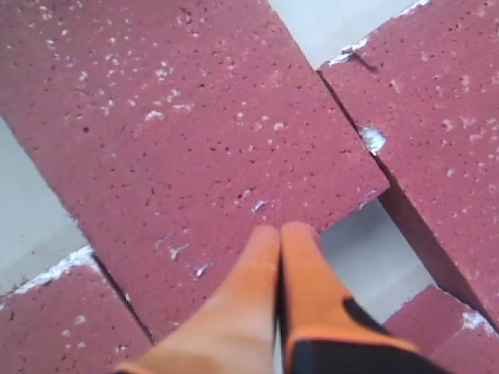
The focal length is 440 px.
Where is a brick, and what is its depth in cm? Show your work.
Position in the image: (162, 97)
Edges: (42, 173), (277, 16)
Apparent span = sqrt((277 - 42)**2 + (173 - 16)**2) = 283 px
Real span ~ 11.7 cm
Depth = focal length * real span / apparent span = 440 * 11.7 / 283 = 18.2 cm
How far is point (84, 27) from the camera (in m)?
0.184
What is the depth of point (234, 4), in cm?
19.2
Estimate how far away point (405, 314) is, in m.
0.229
